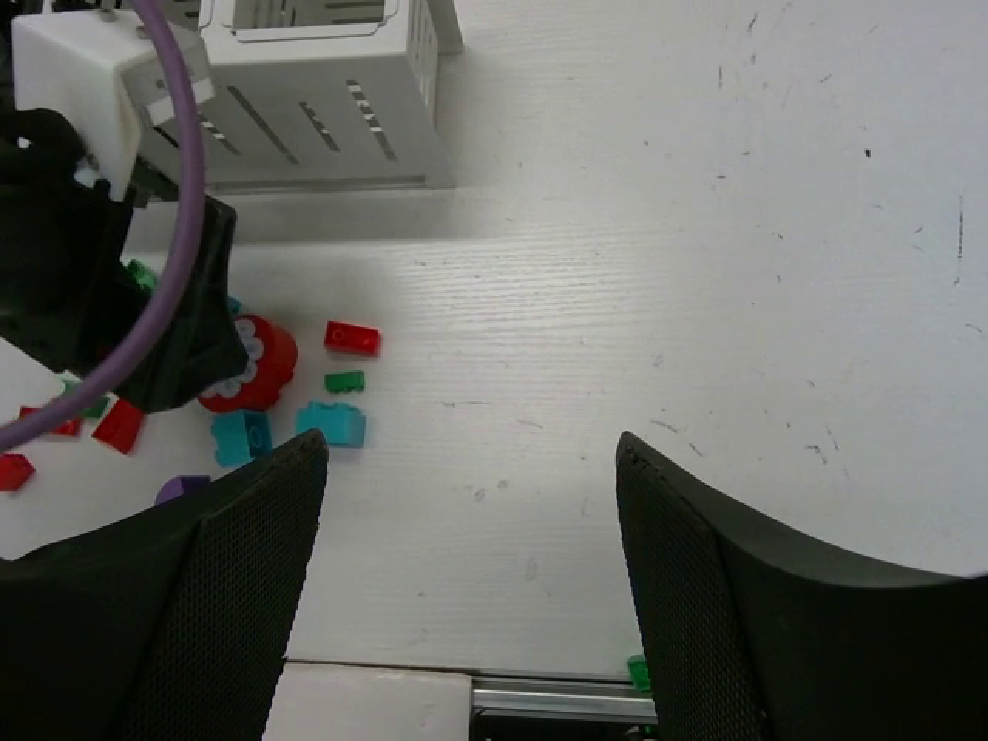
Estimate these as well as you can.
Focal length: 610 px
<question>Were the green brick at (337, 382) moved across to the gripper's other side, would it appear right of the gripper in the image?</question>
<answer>yes</answer>
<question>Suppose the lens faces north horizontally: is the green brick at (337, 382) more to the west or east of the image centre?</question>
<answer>west</answer>
